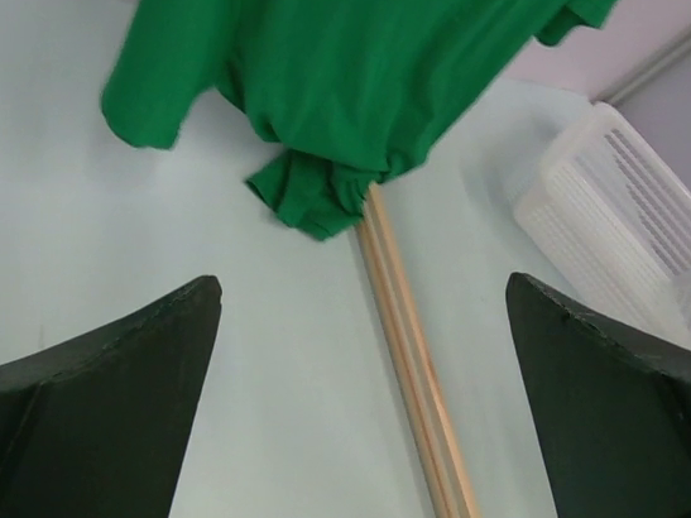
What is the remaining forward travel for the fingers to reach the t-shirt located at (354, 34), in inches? About 10.7 in.
